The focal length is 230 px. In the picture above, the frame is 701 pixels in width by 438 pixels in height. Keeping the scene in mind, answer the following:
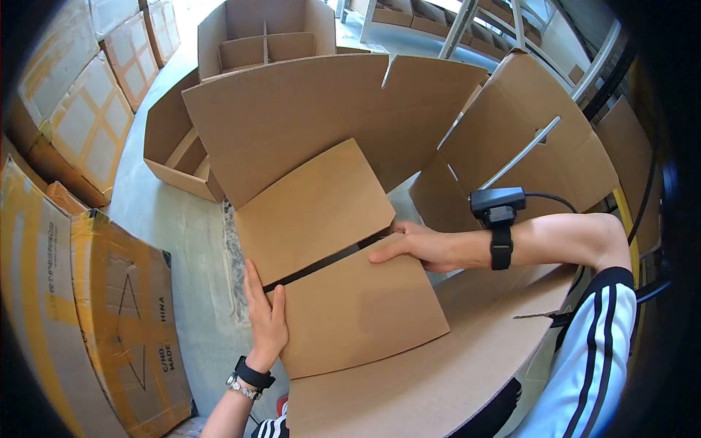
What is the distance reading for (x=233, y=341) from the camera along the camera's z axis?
462 mm

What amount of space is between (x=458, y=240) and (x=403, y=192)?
1.632 ft

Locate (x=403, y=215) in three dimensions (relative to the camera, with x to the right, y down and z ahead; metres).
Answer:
(0.214, 0.005, 0.678)

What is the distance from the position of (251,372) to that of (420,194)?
0.64m

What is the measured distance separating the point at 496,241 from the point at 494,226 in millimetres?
16

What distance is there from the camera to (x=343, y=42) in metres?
1.23

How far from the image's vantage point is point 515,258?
0.594ft

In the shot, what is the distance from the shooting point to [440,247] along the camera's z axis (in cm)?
23.0

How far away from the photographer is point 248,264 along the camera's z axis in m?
0.34

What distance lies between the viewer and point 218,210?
0.61m

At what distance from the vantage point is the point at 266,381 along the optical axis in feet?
0.81

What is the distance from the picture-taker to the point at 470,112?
38.6cm

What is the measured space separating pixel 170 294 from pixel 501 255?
2.369 feet

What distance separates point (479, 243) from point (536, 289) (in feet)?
0.34

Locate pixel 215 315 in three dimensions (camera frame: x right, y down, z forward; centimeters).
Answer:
(-31.4, 26.6, 48.6)

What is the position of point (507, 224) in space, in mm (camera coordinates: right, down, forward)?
(186, 11, 190)

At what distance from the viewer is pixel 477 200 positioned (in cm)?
21.9
